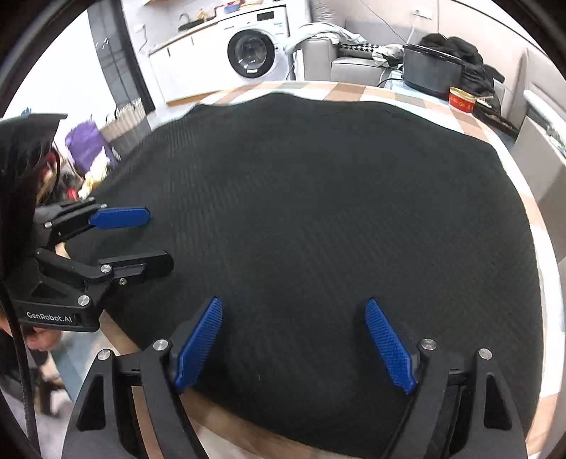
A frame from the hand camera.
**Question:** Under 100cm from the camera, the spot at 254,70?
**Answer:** nope

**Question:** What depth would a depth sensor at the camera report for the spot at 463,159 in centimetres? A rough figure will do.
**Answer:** Relative to the camera, the spot at 463,159 sits at a depth of 21cm.

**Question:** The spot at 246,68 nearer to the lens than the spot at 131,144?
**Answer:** nope

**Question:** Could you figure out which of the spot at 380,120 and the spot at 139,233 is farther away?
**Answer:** For the spot at 380,120 versus the spot at 139,233, the deeper object is the spot at 380,120.

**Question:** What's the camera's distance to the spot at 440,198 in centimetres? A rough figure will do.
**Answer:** The spot at 440,198 lies at roughly 17cm from the camera.

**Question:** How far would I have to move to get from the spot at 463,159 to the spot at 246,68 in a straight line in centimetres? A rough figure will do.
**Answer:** The spot at 246,68 lies at a distance from the spot at 463,159 of about 231cm.

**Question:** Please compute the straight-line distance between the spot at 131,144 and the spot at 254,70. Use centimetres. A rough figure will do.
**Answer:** Measured point to point, the spot at 131,144 and the spot at 254,70 are 135cm apart.

